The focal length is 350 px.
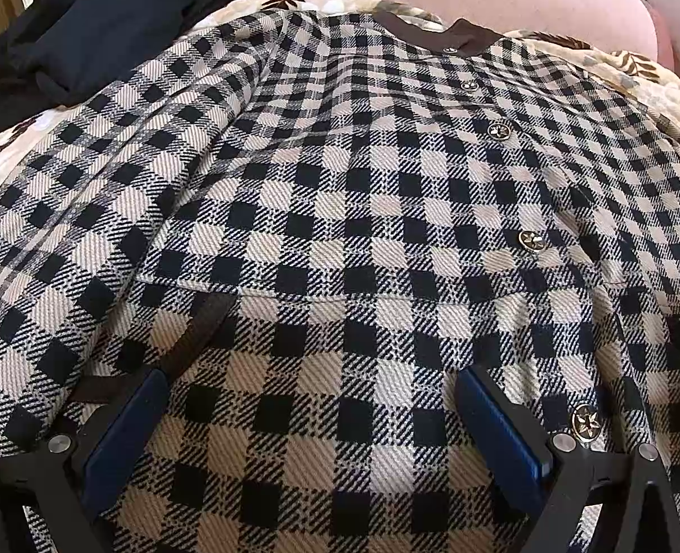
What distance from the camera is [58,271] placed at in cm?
9.8

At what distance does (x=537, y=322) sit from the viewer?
4.66 inches

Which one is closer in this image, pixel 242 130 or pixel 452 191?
pixel 452 191

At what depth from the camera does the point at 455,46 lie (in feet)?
1.000

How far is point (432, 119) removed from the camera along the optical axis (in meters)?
0.191

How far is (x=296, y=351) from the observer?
0.114 m

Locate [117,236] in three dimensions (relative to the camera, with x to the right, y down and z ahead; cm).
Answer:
(-8.7, -1.5, 11.5)

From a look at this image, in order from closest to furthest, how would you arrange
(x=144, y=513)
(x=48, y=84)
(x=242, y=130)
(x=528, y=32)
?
(x=144, y=513) → (x=242, y=130) → (x=48, y=84) → (x=528, y=32)

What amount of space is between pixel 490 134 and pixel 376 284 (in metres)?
0.130

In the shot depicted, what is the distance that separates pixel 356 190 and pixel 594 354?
0.425ft

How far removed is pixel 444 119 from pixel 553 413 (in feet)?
0.564

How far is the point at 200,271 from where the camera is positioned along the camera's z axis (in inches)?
5.21

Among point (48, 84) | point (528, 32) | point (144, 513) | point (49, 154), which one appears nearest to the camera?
point (144, 513)

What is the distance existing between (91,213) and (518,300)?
0.178m

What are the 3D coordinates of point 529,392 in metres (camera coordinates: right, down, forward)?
(0.067, 0.041, 0.104)

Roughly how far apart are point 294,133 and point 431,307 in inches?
5.52

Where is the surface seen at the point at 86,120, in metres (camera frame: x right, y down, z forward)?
(-0.154, -0.096, 0.154)

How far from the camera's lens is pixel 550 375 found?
106mm

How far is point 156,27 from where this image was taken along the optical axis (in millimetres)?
290

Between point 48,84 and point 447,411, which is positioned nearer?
point 447,411

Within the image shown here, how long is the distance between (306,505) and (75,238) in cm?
12.7

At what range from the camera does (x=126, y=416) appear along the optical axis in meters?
0.074

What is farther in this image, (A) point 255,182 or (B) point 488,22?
(B) point 488,22
